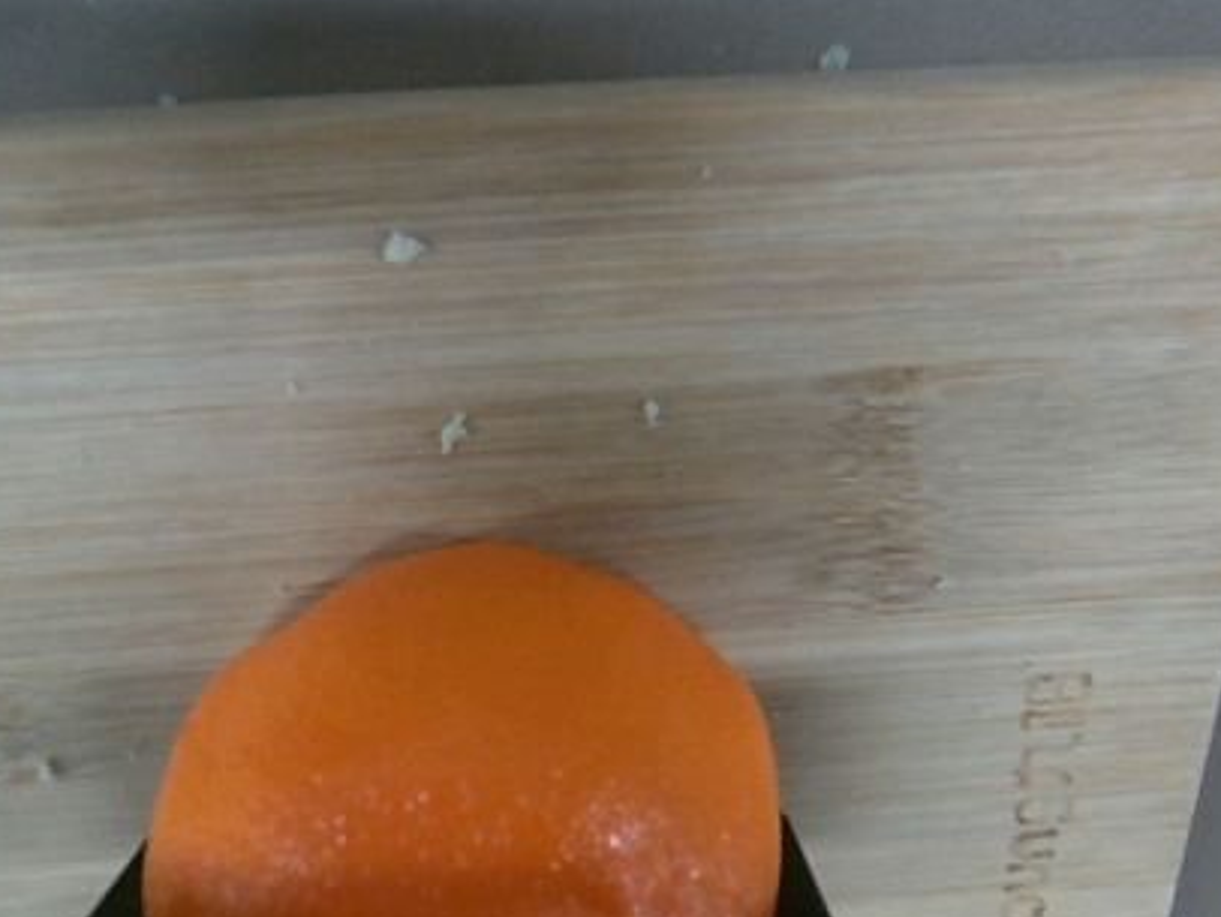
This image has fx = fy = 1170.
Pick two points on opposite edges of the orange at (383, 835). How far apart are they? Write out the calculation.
Real span ~ 6.6 cm
Endpoints: (151, 835), (777, 835)
Span in the image = 777 - 151 = 626 px
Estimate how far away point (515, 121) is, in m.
0.134
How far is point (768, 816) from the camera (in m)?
0.125
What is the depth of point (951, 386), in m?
0.149
